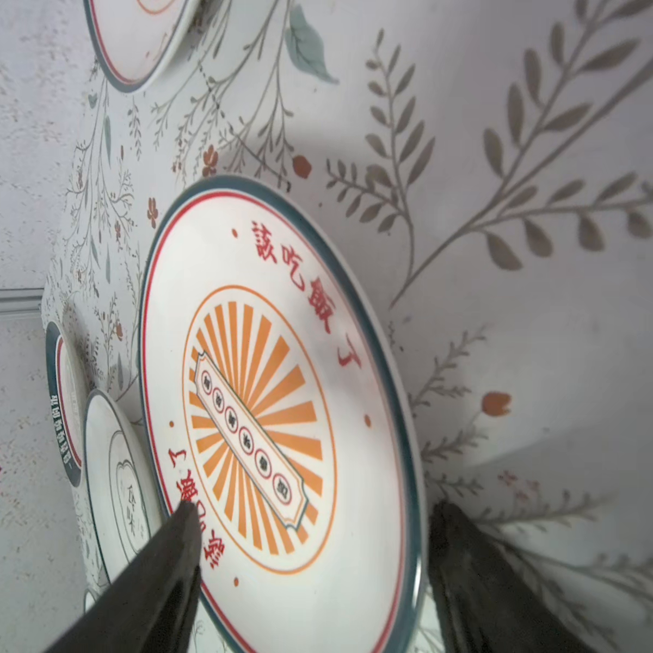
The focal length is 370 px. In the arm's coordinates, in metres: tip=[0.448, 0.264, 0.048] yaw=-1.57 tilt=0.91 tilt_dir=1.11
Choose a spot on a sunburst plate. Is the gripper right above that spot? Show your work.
Sunburst plate: at (264, 418)
Where the gripper would land: (365, 496)
Gap right in the picture ~ -0.053 m
Gap up in the picture ~ 0.008 m
Picture right, in the arm's axes = (cos(yaw), sin(yaw)) = (cos(-1.57), sin(-1.57)) = (0.001, -1.000)
Picture up, in the arm's axes = (-sin(yaw), cos(yaw)) = (1.000, 0.001)
Move = gap right * picture right + gap up * picture up = -0.053 * (0.001, -1.000) + 0.008 * (1.000, 0.001) = (0.008, 0.053) m
Goal = tip + move = (0.448, 0.264) + (0.008, 0.053) = (0.456, 0.317) m
Length of the move = sqrt(0.008**2 + 0.053**2) = 0.054 m
Lined up (within 0.02 m)? 0.054 >= 0.02, so no
